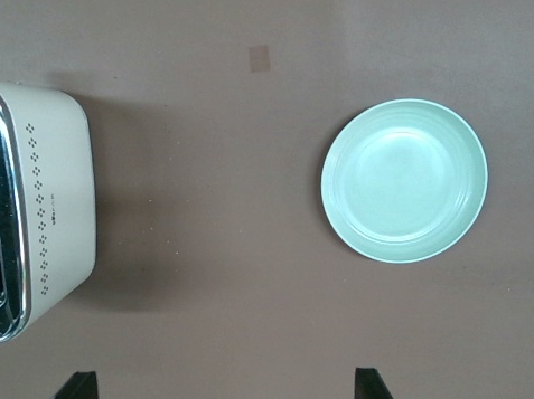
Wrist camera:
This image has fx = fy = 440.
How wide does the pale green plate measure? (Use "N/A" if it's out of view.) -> Approx. 7.9 inches.
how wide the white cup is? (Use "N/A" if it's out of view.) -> N/A
